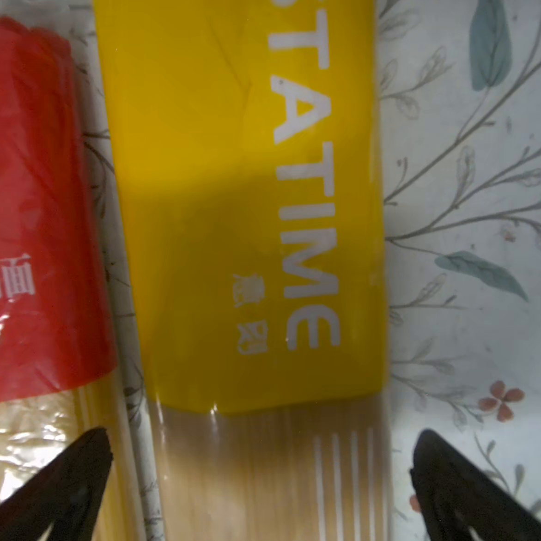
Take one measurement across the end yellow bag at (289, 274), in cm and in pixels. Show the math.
Real span ≈ 7.5 cm
Endpoints: (132, 281), (383, 271)
Apparent span = √((383 - 132)² + (281 - 271)²) = 251 px
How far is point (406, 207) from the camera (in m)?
0.109
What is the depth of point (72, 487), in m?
0.078
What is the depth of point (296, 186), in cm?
8.2
